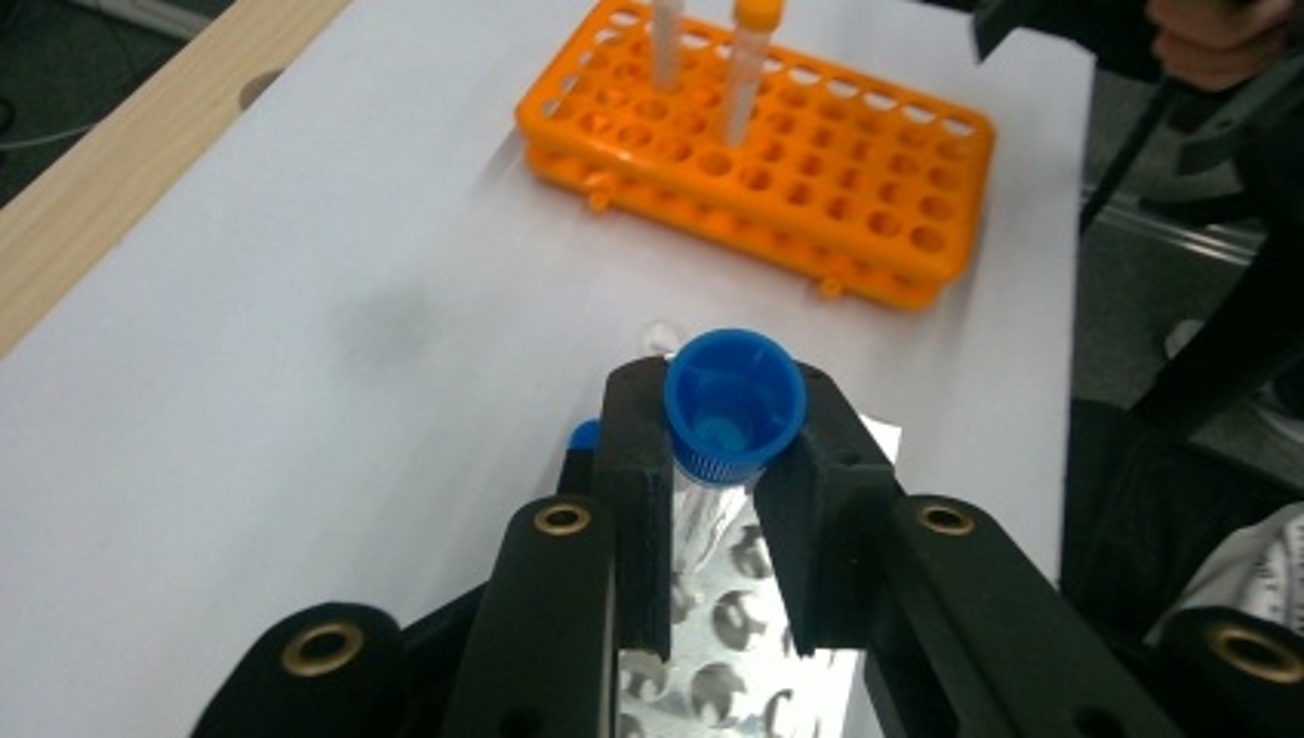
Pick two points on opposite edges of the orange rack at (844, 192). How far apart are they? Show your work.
Actual size ≈ 24.0 cm
Edge pixels: (538, 83), (976, 228)
Apparent size = √((976 − 538)² + (228 − 83)²) = 461 px
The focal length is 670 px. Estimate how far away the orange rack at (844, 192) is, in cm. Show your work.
Depth = focal length × actual size ÷ apparent size = 670 × 24.0 ÷ 461 = 34.9 cm
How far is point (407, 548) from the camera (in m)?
0.290
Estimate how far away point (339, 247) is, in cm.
36.1
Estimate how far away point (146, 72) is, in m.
1.340
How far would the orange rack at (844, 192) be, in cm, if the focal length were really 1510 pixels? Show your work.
Depth = focal length × actual size ÷ apparent size = 1510 × 24.0 ÷ 461 = 78.6 cm
